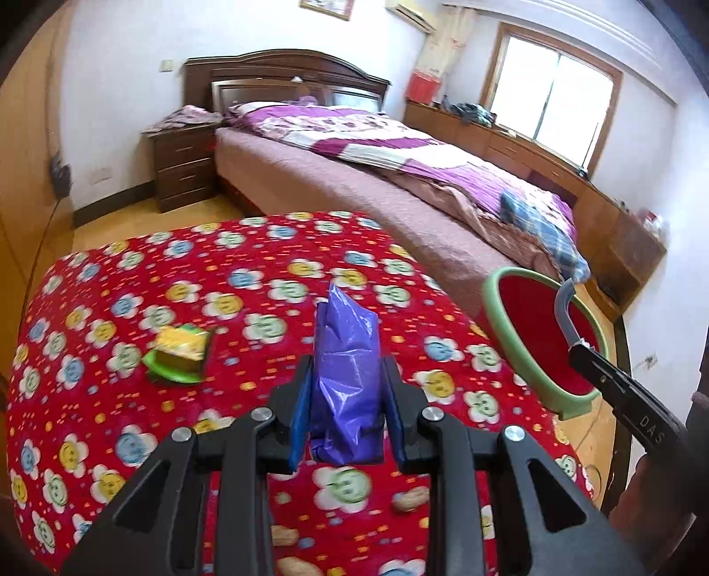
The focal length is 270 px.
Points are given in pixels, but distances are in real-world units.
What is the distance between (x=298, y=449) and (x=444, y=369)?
202mm

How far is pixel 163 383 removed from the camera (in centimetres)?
17.8

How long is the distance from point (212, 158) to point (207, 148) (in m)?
0.083

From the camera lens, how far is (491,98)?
7.726 ft

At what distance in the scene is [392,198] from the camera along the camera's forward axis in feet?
2.711

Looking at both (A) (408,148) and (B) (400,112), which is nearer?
(A) (408,148)

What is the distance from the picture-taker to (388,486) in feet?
0.515

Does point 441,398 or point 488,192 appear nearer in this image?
point 441,398

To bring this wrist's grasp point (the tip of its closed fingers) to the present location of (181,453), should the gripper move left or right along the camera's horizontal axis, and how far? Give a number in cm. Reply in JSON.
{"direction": "left", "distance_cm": 4.5}

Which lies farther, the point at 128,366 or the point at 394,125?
the point at 394,125

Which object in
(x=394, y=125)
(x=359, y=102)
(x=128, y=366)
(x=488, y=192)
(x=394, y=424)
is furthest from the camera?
(x=359, y=102)

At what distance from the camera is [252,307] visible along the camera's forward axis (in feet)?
0.853

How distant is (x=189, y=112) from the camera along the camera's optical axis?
1.172 meters

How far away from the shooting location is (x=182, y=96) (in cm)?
118.8

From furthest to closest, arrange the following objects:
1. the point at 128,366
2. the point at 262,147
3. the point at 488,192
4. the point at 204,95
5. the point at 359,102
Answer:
1. the point at 359,102
2. the point at 204,95
3. the point at 262,147
4. the point at 488,192
5. the point at 128,366

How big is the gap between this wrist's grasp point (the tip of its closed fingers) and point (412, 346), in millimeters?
142

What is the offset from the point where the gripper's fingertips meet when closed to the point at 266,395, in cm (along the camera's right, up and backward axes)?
(-6.6, -4.5, -6.5)

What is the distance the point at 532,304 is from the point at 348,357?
43.4cm

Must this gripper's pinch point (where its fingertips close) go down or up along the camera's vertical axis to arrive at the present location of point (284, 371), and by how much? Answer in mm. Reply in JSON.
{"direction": "down", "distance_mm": 31}

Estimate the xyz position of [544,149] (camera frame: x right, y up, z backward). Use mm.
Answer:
(2197, 1633, -2181)

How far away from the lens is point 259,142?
115.0 cm

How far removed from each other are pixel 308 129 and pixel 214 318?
141.2 centimetres

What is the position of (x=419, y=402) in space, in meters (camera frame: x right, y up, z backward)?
(0.023, -0.036, -0.083)

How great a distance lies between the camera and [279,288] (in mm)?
288

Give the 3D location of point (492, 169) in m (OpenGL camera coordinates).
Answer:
(0.978, 0.851, -1.563)

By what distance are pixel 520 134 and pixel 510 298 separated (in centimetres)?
325.1

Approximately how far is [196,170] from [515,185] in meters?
1.958
